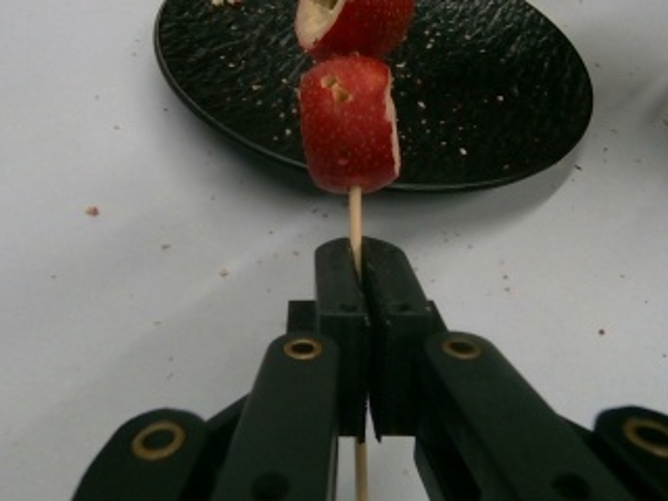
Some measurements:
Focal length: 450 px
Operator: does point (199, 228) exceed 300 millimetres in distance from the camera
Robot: No.
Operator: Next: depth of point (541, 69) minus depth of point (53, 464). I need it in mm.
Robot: Approx. 118 millimetres.
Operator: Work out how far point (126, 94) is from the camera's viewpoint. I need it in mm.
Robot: Approx. 204 millimetres.
